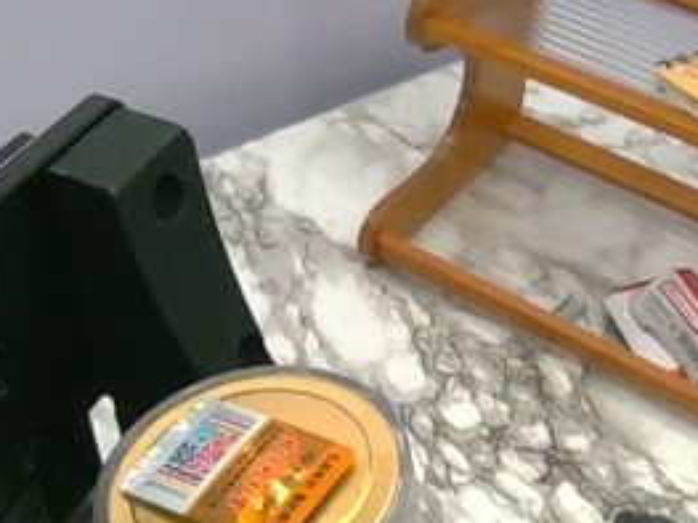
What's the camera depth reading for point 394,296?
(1) 138.7 centimetres (2) 67.1 centimetres
=> 2
Is point 123,242 set back farther from the camera than point 441,407?
(1) Yes (2) No
=> 2
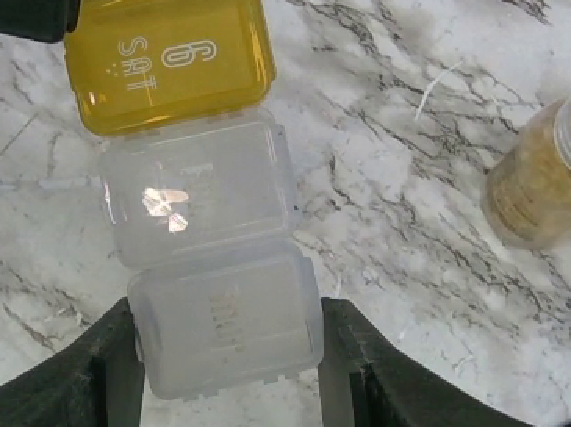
What's the camera depth reading for point 179,215?
(1) 6.5 centimetres (2) 24.6 centimetres (3) 12.7 centimetres (4) 47.8 centimetres
=> 3
Is point 266,66 set back farther from the camera than point 79,348?
(1) No (2) Yes
=> 2
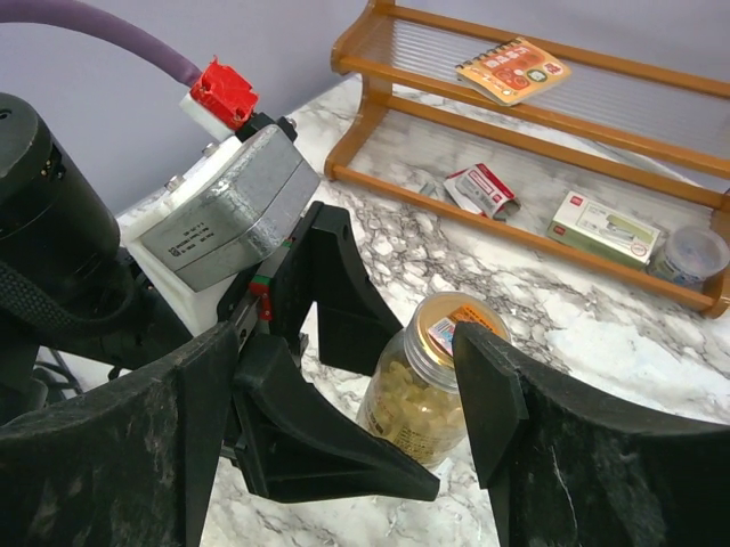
What's the camera depth reading for point 275,358?
(1) 3.6 centimetres (2) 14.6 centimetres (3) 9.1 centimetres (4) 5.7 centimetres
=> 2
Is point 530,474 set back farther from the camera than point 511,260?
(1) No (2) Yes
=> 1
